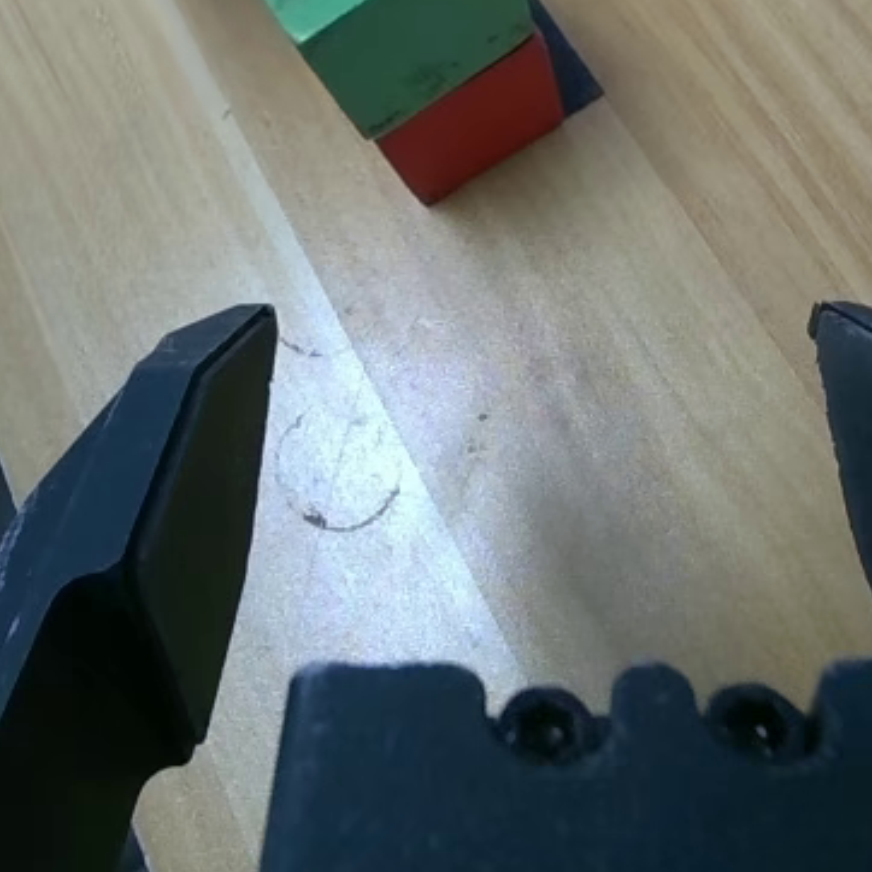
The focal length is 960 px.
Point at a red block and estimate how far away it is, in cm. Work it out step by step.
Location: (509, 104)
Edge pixels: (400, 178), (553, 74)
Size in pixels = √((553 - 400)² + (178 - 74)²) = 185 px
Actual size ≈ 3.9 cm
Distance = focal length × actual size / size in pixels = 960 × 3.9 / 185 = 20.2 cm
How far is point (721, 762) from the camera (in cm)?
5.7
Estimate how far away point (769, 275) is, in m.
0.20
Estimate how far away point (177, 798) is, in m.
0.20
